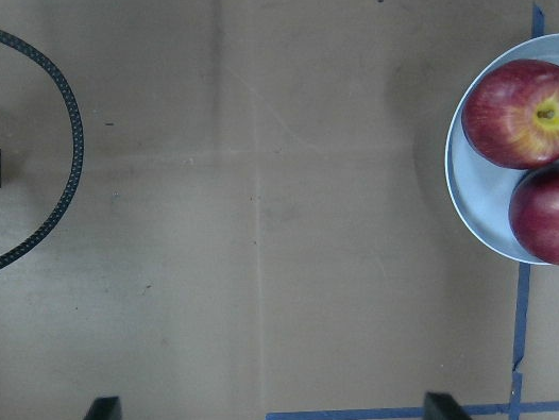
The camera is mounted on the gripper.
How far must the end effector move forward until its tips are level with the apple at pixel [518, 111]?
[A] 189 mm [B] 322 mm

[A] 189 mm

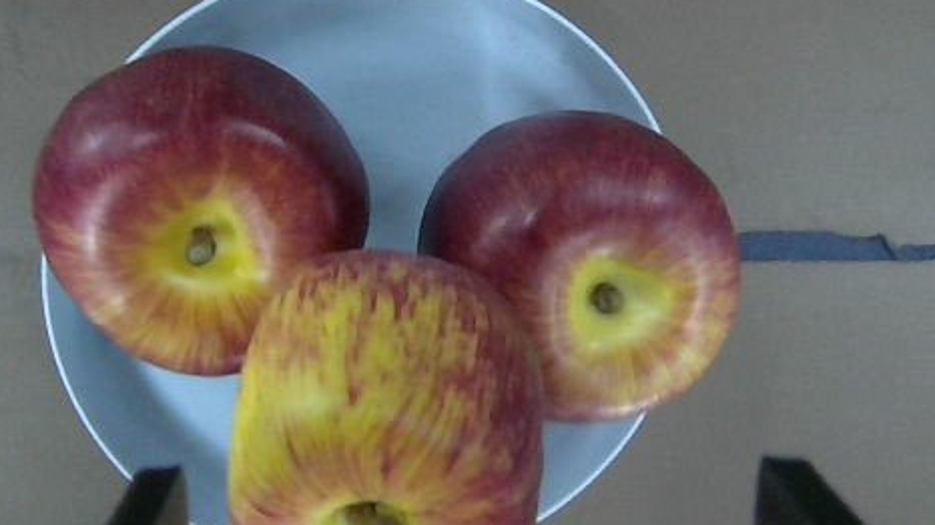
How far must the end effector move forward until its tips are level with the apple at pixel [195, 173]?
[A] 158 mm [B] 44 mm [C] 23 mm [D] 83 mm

[B] 44 mm

